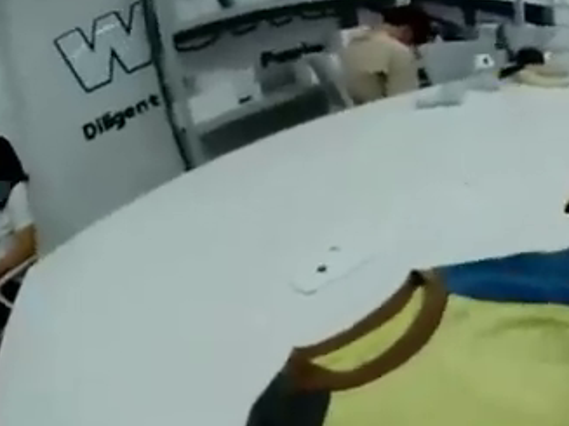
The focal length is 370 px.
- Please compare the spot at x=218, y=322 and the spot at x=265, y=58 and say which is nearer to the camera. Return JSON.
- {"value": "spot at x=218, y=322"}
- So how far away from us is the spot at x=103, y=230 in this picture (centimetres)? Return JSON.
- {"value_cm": 71.9}
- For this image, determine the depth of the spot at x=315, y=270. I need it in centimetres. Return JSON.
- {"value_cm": 35.5}
